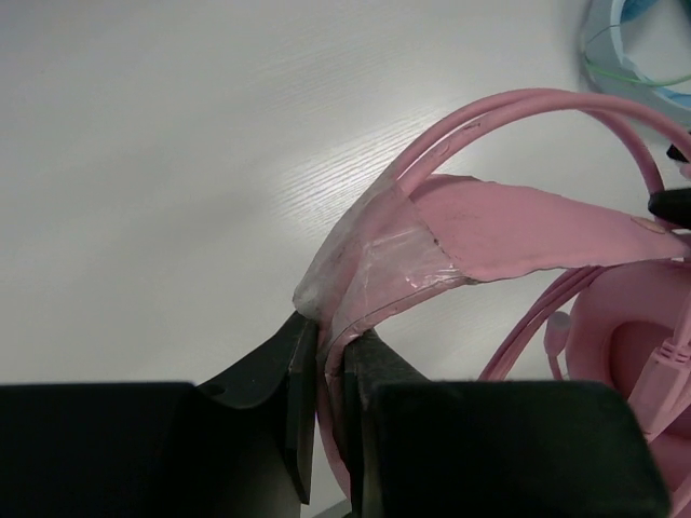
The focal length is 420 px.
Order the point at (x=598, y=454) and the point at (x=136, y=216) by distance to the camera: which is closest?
The point at (x=598, y=454) is closer to the camera.
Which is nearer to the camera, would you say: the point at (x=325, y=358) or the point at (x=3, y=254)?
The point at (x=325, y=358) is in front.
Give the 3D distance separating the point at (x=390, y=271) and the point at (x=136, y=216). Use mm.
Best guess: 332 mm.
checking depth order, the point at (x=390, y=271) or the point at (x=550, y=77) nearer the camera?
the point at (x=390, y=271)
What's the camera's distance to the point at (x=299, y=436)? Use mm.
Its depth is about 77 mm.
